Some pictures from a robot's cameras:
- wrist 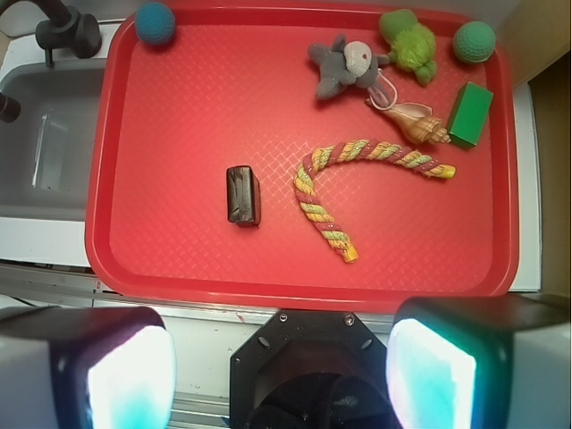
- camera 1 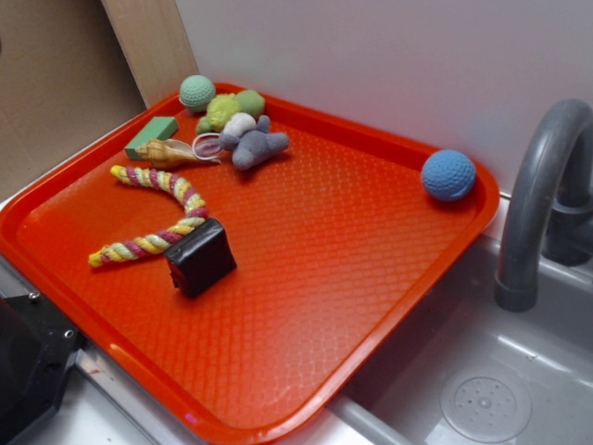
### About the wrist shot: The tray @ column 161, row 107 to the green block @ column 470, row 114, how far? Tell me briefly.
approx 315 mm

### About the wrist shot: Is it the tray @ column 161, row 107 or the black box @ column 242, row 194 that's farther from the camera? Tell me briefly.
The tray, it's more distant.

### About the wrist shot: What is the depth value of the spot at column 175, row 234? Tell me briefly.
It's about 295 mm away.

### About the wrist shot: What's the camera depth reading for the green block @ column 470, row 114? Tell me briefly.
Close to 279 mm.

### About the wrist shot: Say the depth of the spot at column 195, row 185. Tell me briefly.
It's roughly 298 mm from the lens.

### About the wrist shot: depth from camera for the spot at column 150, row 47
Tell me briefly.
Roughly 313 mm from the viewpoint.

